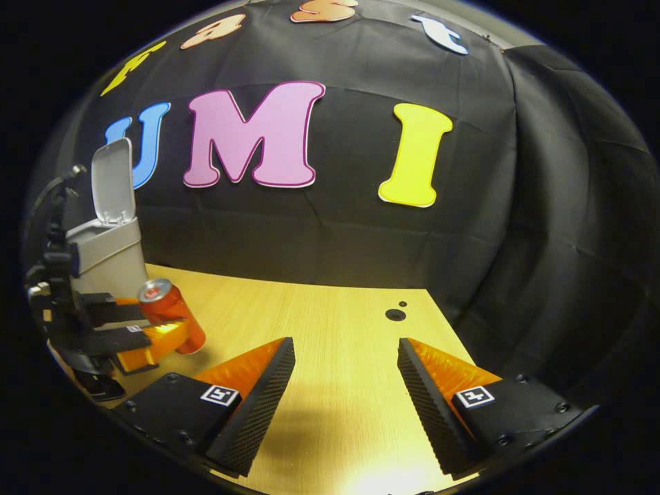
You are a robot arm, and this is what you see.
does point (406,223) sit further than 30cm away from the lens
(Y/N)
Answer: Y.
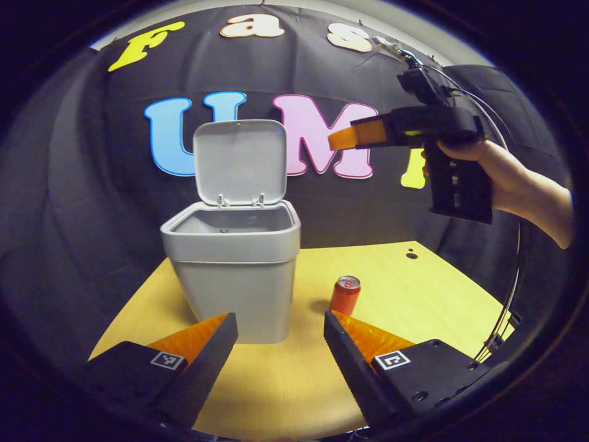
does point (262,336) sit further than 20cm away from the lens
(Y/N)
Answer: Y.
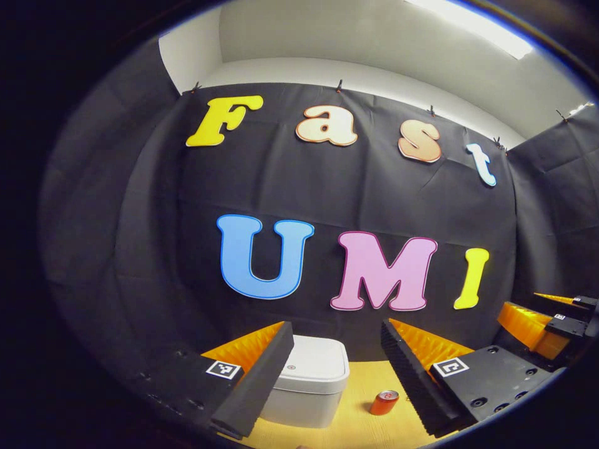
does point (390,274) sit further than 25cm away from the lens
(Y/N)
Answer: Y.
